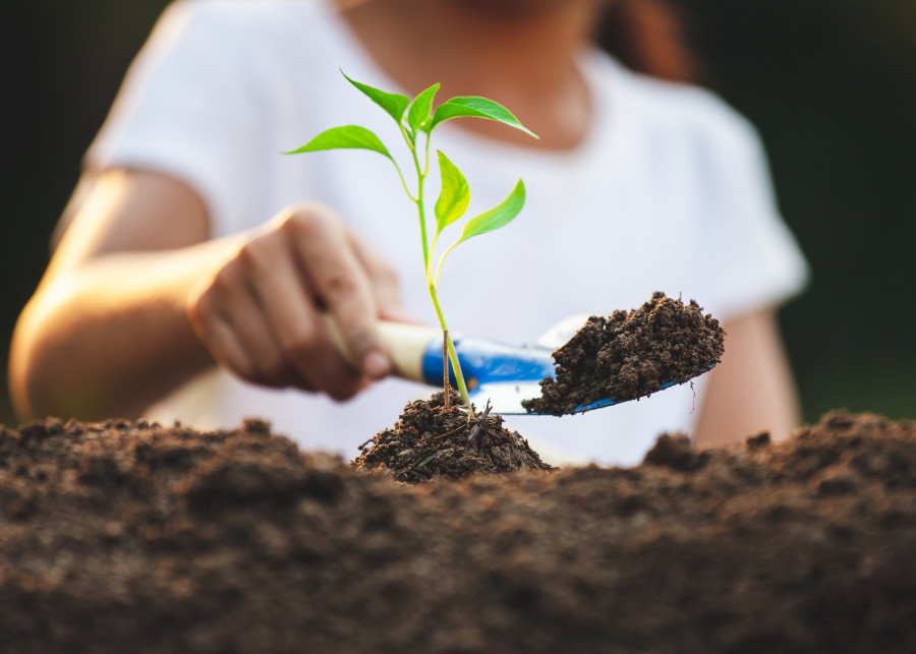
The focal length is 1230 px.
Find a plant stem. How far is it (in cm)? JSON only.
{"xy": [430, 275], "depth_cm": 58.4}
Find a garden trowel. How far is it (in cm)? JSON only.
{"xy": [481, 363], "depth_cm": 67.6}
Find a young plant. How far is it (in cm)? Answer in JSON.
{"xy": [450, 175], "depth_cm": 57.0}
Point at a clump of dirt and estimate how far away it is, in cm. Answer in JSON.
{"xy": [630, 355], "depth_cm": 59.5}
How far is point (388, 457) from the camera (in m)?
0.596
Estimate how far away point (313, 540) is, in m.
0.458
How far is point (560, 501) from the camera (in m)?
0.484
